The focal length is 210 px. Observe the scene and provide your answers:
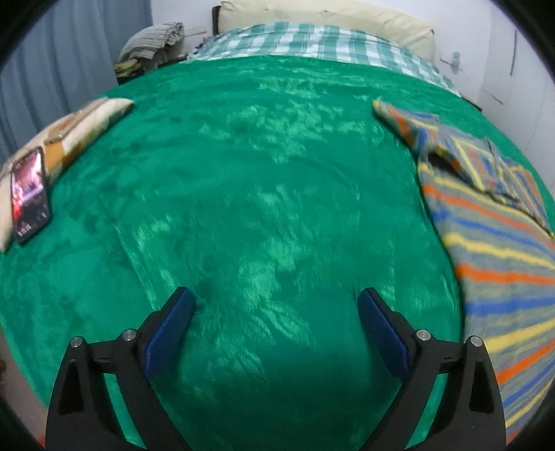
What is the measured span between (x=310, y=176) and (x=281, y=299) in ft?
0.369

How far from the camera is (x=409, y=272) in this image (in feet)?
0.410

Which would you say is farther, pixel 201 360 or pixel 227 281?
pixel 227 281

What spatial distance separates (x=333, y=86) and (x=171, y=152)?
0.329 metres

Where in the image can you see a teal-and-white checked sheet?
[312, 43]

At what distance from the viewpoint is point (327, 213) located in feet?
0.516

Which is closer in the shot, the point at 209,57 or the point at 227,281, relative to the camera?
the point at 227,281

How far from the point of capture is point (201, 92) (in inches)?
13.68

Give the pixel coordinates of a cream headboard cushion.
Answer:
[325,17]

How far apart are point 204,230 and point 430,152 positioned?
0.854 feet

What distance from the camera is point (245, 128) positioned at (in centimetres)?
24.2

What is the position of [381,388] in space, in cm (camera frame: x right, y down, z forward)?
(5.7, 8.5, 8.1)

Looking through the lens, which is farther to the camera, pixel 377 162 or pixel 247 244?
pixel 377 162

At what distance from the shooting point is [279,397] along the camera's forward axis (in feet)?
0.272

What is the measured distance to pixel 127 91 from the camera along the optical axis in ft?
1.808

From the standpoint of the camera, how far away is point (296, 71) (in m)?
0.441

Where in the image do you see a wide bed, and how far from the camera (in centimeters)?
(263,180), 17.6 centimeters

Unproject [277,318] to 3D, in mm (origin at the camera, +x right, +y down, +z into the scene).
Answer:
(2, 48, 110)

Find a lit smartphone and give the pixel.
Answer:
[29,194]

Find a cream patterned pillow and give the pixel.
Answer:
[80, 128]

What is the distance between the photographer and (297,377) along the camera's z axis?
0.292 ft

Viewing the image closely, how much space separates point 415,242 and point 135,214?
9.06 inches
